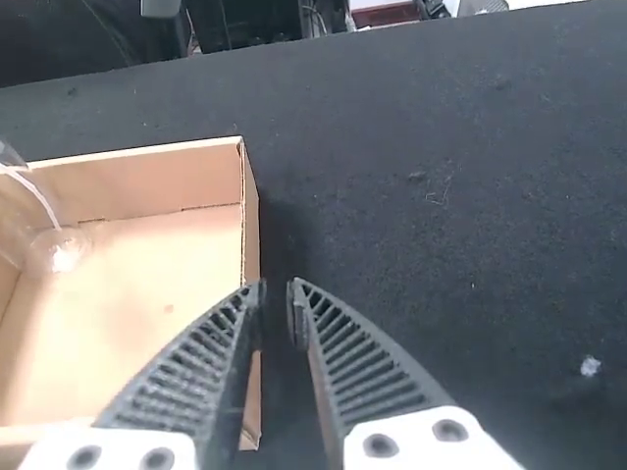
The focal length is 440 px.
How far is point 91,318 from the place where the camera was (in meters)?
0.249

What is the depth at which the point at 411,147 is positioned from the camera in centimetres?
29.7

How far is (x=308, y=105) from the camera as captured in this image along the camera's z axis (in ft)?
1.098

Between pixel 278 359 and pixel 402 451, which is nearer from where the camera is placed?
pixel 402 451

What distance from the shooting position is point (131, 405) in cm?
8.8

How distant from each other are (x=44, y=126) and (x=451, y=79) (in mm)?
323

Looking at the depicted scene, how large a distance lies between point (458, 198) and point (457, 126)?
6.4 centimetres

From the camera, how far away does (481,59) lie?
0.341 meters

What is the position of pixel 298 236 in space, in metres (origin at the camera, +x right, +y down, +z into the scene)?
(-0.009, 0.001, 0.266)

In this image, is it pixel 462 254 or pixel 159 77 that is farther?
pixel 159 77

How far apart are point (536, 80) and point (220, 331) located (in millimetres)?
307

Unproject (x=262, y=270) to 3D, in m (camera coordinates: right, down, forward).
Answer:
(-0.029, 0.020, 0.255)

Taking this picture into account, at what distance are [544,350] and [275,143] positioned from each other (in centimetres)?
20.8

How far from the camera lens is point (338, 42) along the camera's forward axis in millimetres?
378

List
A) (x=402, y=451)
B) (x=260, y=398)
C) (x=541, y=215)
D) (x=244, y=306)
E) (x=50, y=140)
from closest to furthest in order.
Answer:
(x=402, y=451) → (x=244, y=306) → (x=260, y=398) → (x=541, y=215) → (x=50, y=140)

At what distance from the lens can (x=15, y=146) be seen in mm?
349

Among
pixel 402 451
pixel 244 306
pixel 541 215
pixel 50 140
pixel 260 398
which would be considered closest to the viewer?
pixel 402 451

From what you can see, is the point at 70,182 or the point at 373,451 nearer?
the point at 373,451

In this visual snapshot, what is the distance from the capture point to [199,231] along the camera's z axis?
275 millimetres

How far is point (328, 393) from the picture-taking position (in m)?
0.092

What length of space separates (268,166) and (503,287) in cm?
16.5

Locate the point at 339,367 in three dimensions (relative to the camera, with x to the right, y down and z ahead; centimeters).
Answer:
(0.6, 2.9, 9.9)

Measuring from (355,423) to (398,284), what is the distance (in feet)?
0.527
